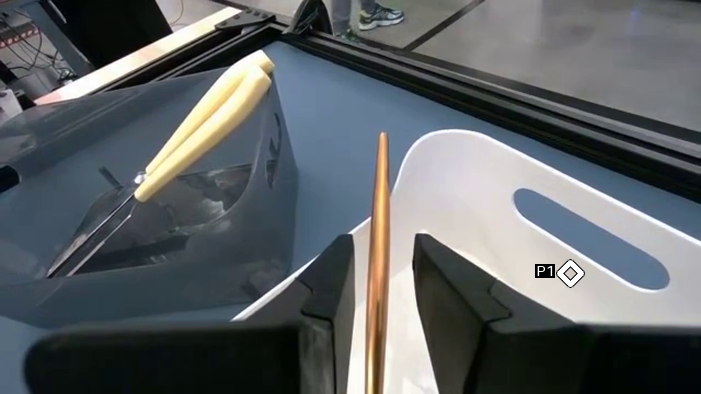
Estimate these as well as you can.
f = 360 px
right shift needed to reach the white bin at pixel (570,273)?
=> Yes
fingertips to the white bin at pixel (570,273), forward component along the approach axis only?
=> 3.1 centimeters
